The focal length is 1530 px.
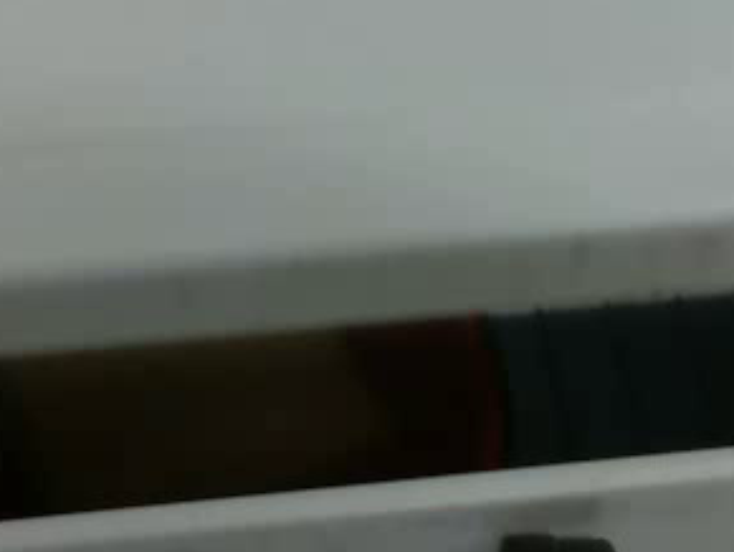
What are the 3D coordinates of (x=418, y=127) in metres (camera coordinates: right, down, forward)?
(0.007, -0.020, 0.204)

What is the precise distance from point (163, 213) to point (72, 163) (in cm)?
1.5

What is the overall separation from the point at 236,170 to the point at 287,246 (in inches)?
0.54

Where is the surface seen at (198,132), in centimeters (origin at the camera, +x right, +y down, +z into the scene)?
(-2.2, -1.9, 20.3)

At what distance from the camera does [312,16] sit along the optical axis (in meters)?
0.215

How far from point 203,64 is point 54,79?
20 millimetres

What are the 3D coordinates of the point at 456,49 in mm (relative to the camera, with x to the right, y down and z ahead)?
(12, -31, 212)

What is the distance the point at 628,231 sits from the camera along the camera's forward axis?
197 millimetres

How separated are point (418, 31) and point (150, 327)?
5.6 cm

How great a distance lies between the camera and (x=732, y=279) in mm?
207

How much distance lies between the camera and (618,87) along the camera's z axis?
209 millimetres

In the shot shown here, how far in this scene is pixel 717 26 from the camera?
0.216 m

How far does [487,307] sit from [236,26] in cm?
5.3

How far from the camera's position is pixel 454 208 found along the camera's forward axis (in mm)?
196

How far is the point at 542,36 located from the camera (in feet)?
0.701

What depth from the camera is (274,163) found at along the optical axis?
0.655ft

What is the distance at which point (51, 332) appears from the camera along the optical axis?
0.195 metres
